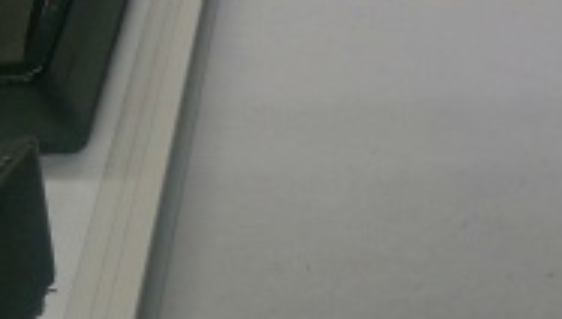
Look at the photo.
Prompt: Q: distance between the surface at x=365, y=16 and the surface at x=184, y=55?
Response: 5.8 cm.

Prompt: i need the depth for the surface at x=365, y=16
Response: 20.3 cm.

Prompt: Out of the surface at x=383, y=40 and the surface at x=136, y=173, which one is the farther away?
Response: The surface at x=383, y=40.

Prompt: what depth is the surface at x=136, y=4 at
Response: 20.4 cm.

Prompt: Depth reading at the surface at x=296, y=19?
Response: 20.5 cm.

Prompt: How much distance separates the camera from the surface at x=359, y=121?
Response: 17.9 cm.

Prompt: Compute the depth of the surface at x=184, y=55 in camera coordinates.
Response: 18.6 cm.

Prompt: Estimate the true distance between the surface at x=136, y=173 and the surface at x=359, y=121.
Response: 6.1 cm.

